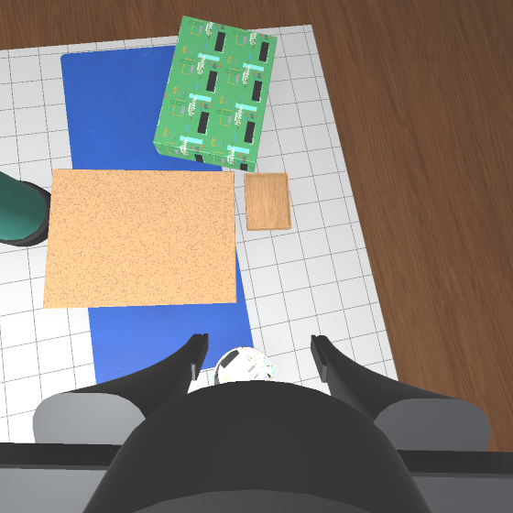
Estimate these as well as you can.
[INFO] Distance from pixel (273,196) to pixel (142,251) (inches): 8.3
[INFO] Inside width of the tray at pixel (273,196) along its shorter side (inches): 2.5
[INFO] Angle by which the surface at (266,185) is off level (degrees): 0
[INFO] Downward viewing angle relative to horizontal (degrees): 81
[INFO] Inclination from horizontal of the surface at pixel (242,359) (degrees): 0
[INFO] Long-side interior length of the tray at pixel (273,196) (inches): 3.3
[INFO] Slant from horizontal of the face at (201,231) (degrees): 0
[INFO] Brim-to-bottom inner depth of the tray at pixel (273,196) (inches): 0.5
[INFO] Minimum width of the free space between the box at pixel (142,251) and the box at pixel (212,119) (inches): 1.5
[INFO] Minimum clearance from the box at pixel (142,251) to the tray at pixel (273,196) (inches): 0.7
